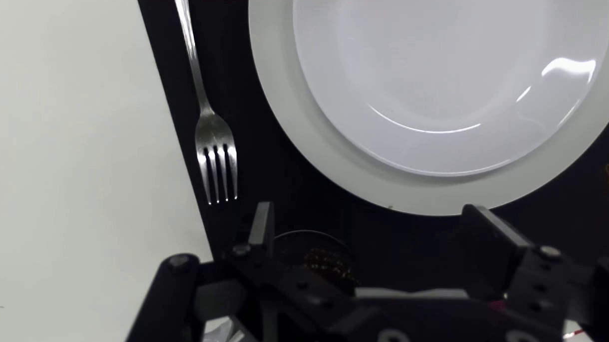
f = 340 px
the surface at column 353, row 179 vs the surface at column 190, row 299 depth delta (metres)	0.124
the surface at column 463, row 328 distance from lens (metres)	0.078
the surface at column 33, row 277 depth estimate (metres)	0.238
the surface at column 571, row 99 z distance from camera (metres)	0.224
